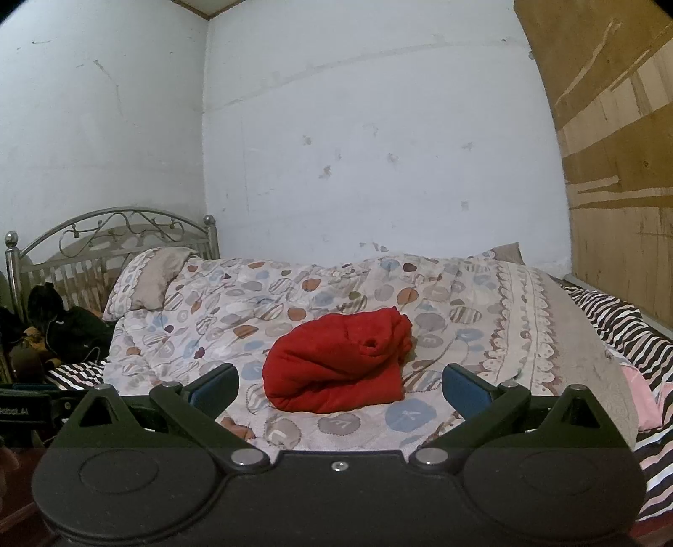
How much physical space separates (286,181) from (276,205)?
0.168 metres

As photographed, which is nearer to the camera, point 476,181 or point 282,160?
point 476,181

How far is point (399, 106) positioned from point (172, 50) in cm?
174.8

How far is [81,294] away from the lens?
1.163m

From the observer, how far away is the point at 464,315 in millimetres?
677

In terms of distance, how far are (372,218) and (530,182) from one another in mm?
907

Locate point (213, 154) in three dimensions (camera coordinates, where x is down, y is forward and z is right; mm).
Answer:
(-987, 2011, -931)

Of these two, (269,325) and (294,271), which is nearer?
(269,325)

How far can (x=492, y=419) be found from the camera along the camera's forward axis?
0.238 ft

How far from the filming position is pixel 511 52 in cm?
120.9

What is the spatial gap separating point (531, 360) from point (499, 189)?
1.311 metres

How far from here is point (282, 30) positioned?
1642mm

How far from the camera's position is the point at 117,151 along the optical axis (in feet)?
4.401

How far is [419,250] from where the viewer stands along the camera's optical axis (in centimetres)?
165.9

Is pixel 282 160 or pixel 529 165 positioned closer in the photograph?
pixel 529 165

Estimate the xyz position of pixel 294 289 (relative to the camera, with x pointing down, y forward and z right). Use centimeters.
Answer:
(-0.2, 92.8, -13.8)

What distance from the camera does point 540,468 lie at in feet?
0.151

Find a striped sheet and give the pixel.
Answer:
[614, 320]
